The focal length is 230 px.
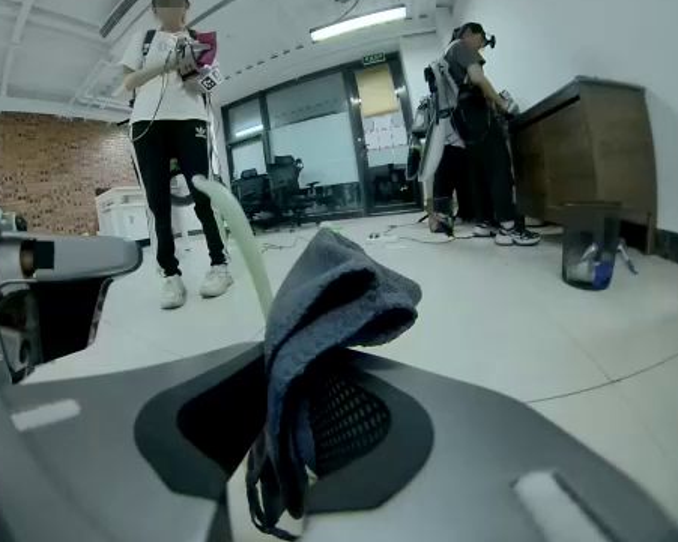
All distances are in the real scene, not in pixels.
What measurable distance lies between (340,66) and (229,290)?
12.868 feet

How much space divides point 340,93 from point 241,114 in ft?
6.480

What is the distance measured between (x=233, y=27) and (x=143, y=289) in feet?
10.918

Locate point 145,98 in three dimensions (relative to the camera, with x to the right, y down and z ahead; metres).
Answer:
(-0.772, -0.694, 0.544)

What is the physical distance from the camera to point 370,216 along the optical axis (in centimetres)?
352.2

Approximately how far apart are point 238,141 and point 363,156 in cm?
238.8

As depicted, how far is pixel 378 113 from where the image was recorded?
3006 millimetres

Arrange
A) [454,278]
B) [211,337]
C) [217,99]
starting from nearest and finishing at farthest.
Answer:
[211,337]
[454,278]
[217,99]

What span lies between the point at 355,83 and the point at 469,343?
3.910m

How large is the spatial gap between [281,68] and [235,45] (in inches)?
36.28

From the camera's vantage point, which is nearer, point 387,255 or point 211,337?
point 211,337

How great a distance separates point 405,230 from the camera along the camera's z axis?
6.457 feet

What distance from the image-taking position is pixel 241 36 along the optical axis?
1.909 metres

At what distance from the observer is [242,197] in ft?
11.127

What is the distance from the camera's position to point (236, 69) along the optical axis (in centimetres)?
261.0

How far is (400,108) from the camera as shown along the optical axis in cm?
291.0

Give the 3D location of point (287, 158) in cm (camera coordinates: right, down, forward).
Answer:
(-68.4, -158.1, 287.2)

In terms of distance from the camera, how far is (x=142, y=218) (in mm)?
2894

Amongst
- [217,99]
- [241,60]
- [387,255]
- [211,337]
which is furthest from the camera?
[217,99]

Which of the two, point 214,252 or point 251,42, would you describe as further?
point 251,42

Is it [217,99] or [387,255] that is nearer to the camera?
[387,255]

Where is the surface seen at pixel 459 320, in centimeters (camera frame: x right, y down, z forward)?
(32.4, 13.8, 60.3)

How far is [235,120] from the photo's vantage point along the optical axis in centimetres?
347.7
